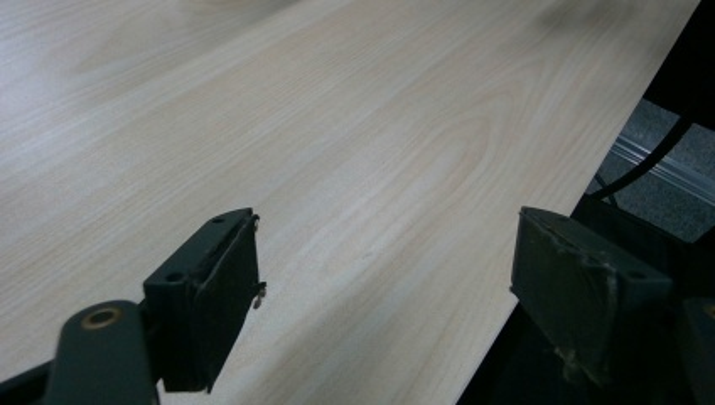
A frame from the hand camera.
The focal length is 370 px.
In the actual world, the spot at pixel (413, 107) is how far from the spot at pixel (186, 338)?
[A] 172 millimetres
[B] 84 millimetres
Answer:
A
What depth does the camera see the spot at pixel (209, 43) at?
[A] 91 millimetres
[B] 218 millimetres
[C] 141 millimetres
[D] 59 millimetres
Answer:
B
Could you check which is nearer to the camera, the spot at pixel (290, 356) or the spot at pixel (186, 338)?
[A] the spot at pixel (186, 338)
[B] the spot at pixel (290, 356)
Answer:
A
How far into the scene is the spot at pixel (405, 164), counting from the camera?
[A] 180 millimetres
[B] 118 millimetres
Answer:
A
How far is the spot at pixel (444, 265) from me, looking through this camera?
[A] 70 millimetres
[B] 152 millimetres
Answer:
B
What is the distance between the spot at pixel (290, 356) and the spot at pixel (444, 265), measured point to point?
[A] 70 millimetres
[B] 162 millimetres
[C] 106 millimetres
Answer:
A
